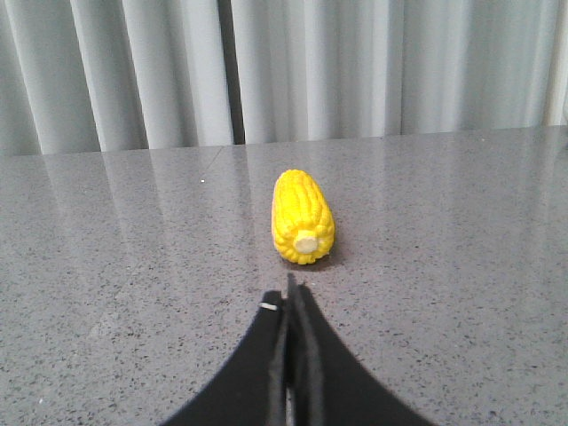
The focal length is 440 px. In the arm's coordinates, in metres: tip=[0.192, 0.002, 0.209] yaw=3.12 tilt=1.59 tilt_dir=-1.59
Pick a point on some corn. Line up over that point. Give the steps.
Corn: at (303, 219)
Spot straight below the gripper: below the image
Gap right in the image ≈ 0.005 m
Gap up in the image ≈ 0.214 m
Image right, in the arm's axes = (cos(yaw), sin(yaw)) = (cos(3.12), sin(3.12)) = (-1.000, 0.022)
Image up, in the arm's axes = (-sin(yaw), cos(yaw)) = (-0.022, -1.000)
Move = gap right × image right + gap up × image up = 0.005 × (-1.000, 0.022) + 0.214 × (-0.022, -1.000) = (-0.010, -0.214) m
New position = tip + move = (0.192, 0.002) + (-0.010, -0.214) = (0.182, -0.212) m
Distance to move = √((-0.010)² + (-0.214)²) = 0.214 m
Lined up to begin with (within 0.02 m)? 0.214 ≥ 0.02, so no
